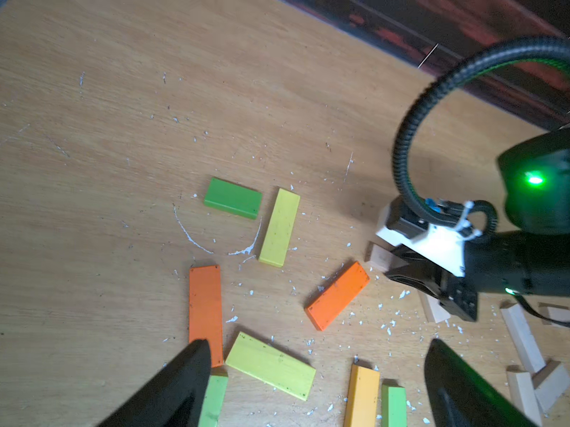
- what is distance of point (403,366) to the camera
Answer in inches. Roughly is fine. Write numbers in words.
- eleven inches
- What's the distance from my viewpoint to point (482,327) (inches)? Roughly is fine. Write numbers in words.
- thirteen inches
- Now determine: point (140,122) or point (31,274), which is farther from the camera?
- point (140,122)
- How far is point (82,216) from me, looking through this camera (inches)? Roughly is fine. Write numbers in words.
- ten inches
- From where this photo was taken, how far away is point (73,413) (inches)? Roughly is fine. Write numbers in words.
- eight inches
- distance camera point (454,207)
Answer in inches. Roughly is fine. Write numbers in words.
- eight inches
